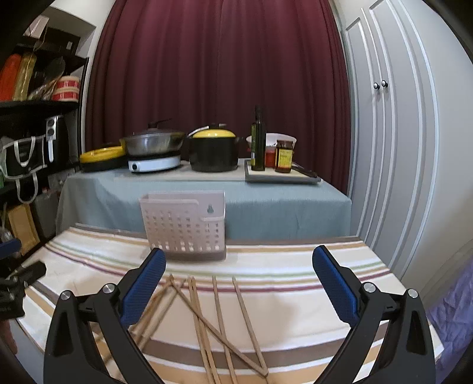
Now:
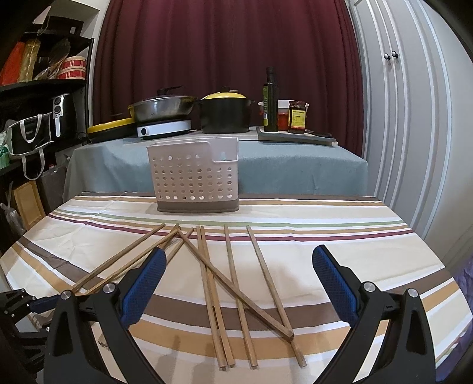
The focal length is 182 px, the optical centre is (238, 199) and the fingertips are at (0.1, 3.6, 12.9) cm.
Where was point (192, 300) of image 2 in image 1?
[187, 345]
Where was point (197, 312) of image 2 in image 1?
[192, 355]
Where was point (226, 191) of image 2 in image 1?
[213, 243]
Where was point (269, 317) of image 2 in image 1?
[248, 360]
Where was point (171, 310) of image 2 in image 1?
[170, 352]
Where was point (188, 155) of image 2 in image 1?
[178, 212]
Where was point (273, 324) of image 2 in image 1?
[252, 365]
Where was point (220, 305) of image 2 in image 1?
[211, 350]
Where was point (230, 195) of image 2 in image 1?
[217, 246]
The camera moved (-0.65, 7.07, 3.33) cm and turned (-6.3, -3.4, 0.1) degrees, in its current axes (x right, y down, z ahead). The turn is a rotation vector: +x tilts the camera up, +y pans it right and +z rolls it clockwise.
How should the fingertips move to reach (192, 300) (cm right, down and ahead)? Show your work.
In image 1: (187, 345)
Lens distortion: too large to triangulate
Depth ≈ 18.3 cm
Right of the camera ≈ -5.4 cm
Down from the camera ≈ 11.8 cm
From the fingertips = (right, down, depth) − fingertips = (-5.4, 11.8, 18.3) − (0.1, 3.6, 12.9) = (-5.5, 8.2, 5.4) cm
Between the fingers? no
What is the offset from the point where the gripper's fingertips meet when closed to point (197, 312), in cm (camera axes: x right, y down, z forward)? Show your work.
In image 1: (192, 355)
Lens distortion: too large to triangulate
Depth ≈ 16.8 cm
Right of the camera ≈ -4.5 cm
Down from the camera ≈ 12.4 cm
From the fingertips = (right, down, depth) − fingertips = (-4.5, 12.4, 16.8) − (0.1, 3.6, 12.9) = (-4.6, 8.8, 3.9) cm
Between the fingers? no
